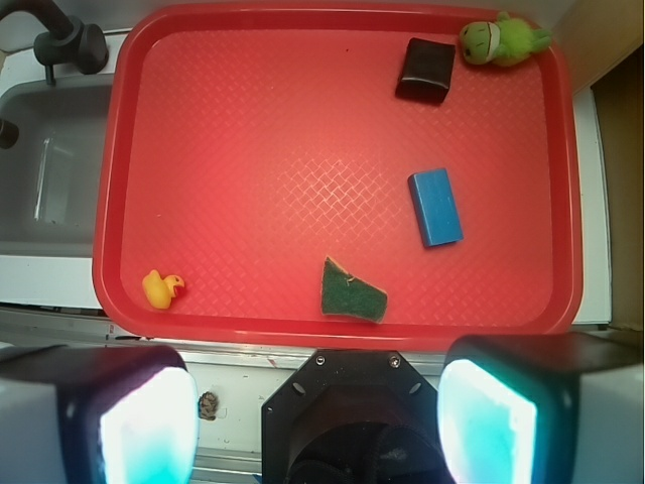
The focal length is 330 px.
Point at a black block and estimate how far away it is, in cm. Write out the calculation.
Location: (425, 70)
Endpoints: (403, 67), (450, 76)
Apparent size = √((450 − 403)² + (76 − 67)²) = 48 px
True size ≈ 4.4 cm
Depth = focal length × true size / apparent size = 330 × 4.4 / 48 = 30.3 cm
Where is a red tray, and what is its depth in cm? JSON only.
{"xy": [333, 335], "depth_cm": 26.8}
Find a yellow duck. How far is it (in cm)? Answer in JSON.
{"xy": [160, 290], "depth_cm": 27.1}
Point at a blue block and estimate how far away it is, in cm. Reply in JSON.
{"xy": [435, 207], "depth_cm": 28.4}
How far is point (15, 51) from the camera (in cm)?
33.7
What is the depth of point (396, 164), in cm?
29.9
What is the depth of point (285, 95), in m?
0.309
